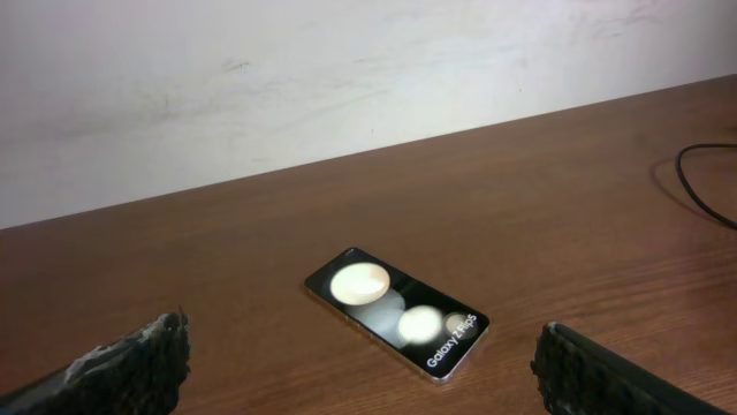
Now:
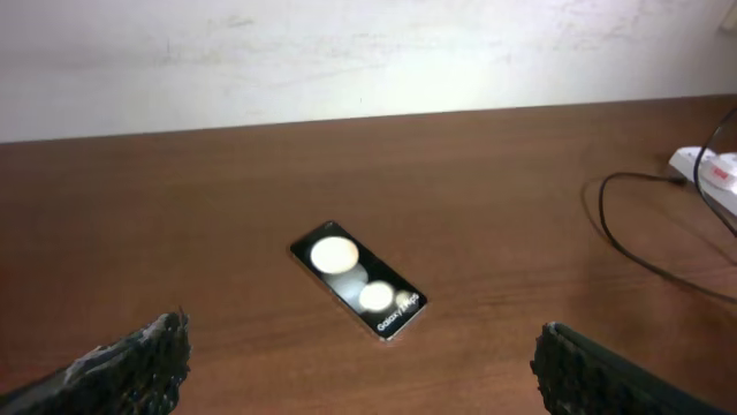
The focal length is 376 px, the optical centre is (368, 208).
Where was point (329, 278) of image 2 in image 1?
[356, 310]
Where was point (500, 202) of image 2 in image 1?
[553, 200]
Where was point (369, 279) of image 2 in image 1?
[406, 305]
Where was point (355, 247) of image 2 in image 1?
[384, 271]
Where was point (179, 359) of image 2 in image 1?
on the gripper
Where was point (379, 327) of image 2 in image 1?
[430, 364]
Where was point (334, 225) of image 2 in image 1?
[356, 251]
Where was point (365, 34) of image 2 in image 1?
[366, 58]
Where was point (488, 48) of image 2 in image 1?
[499, 54]
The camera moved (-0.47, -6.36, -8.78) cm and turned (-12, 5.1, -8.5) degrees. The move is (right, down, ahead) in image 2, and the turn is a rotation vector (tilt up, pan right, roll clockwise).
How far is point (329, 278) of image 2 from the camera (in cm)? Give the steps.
Match in image 1: (356, 310)
Lens distortion: small
With the camera's turn undone = (356, 310) rotated by (12, -5.1, 8.5) degrees = (314, 224)
Disparity in y = 224 - 278 = -54 px
Pixels from centre = 224 - 208 = 16 px
Depth = (focal length * move down - pixels from centre * move ahead) / disparity = (376 * (-6.36) - 16 * (-8.78)) / (-54) = (-2391.36 - (-140.48)) / (-54) = -2250.88 / (-54) = 41.7 cm
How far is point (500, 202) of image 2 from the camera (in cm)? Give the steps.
Match in image 1: (553, 200)
Lens distortion: small
With the camera's turn undone = (553, 200) rotated by (12, -5.1, 8.5) degrees = (521, 147)
Disparity in y = 147 - 202 = -55 px
Pixels from centre = 147 - 208 = -61 px
Depth = (focal length * move down - pixels from centre * move ahead) / disparity = (376 * (-6.36) - (-61) * (-8.78)) / (-55) = (-2391.36 - 535.58) / (-55) = -2926.94 / (-55) = 53.2 cm
